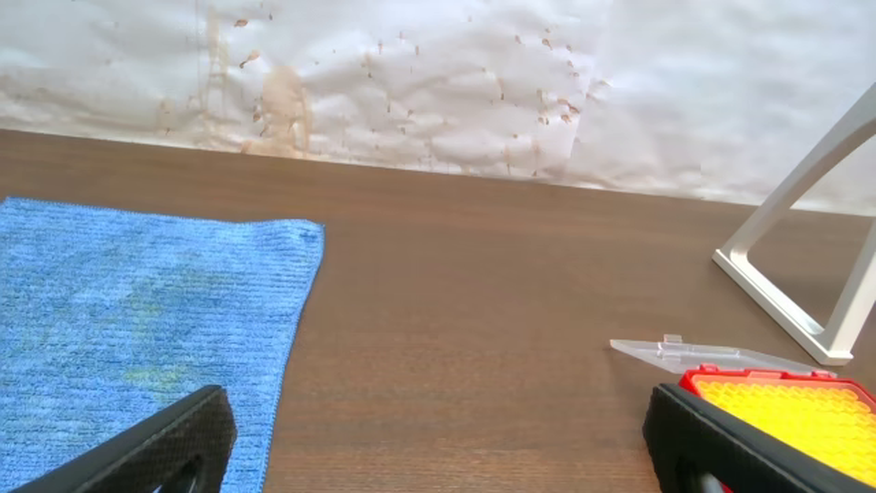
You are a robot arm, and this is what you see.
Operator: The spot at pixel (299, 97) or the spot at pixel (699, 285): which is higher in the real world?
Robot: the spot at pixel (299, 97)
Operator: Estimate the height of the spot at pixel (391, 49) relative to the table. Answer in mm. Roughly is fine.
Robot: 148 millimeters
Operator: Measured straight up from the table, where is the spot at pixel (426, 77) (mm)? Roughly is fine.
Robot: 122 millimeters
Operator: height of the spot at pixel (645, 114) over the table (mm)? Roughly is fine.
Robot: 110 millimeters
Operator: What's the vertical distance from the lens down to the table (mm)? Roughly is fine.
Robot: 247 millimeters
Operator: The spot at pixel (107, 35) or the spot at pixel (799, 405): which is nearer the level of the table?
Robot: the spot at pixel (799, 405)
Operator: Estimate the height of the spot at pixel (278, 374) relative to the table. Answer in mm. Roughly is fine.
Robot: 0 millimeters
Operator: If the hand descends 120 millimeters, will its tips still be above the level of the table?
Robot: yes
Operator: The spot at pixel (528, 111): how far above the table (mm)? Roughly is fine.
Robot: 96 millimeters
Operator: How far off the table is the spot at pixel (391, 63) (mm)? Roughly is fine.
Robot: 132 millimeters
